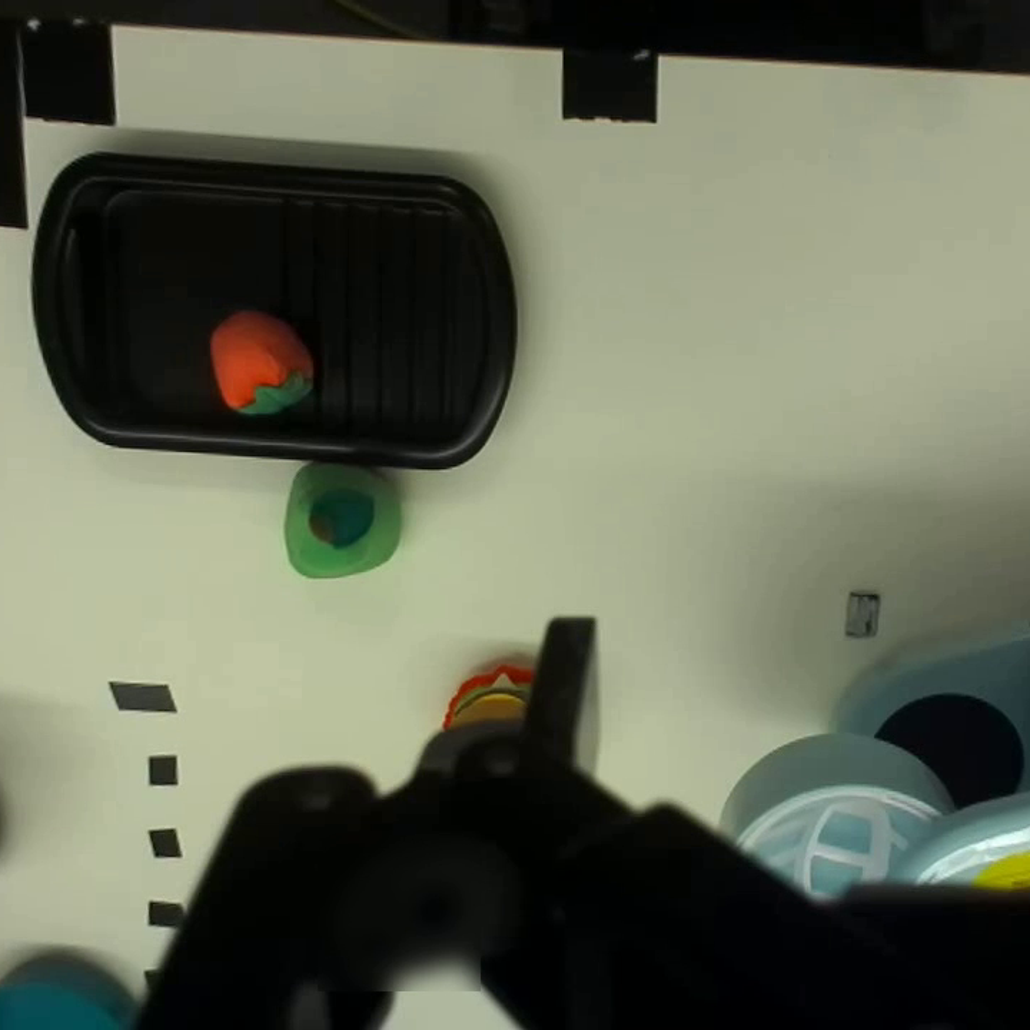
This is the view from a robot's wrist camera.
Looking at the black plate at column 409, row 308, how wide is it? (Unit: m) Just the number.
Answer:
0.154
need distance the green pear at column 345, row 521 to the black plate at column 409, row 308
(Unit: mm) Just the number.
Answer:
123
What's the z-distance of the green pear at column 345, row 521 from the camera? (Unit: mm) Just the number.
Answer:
534
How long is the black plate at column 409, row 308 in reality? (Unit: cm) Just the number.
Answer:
26.2
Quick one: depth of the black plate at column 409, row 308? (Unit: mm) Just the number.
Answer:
569
